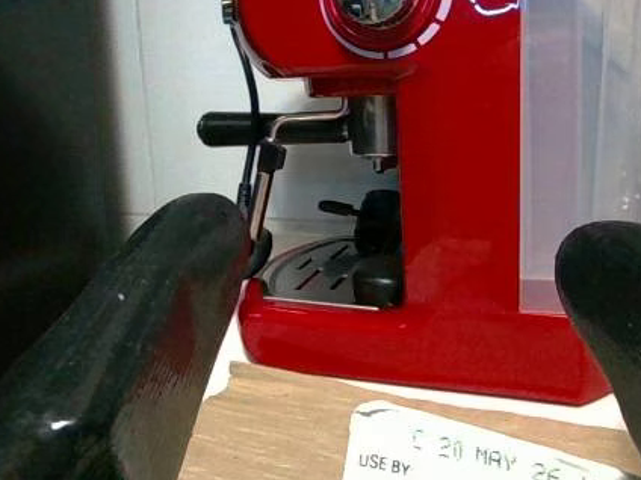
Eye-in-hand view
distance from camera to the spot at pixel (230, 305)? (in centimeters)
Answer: 9.9 centimeters
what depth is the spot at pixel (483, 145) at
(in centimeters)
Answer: 30.9 centimeters
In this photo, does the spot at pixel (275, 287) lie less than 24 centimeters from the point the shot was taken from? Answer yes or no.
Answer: no
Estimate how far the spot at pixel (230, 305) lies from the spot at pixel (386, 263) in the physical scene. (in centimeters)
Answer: 29.3 centimeters
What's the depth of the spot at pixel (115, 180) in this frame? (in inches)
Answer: 26.4 inches
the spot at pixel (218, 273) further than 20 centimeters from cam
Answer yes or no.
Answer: no
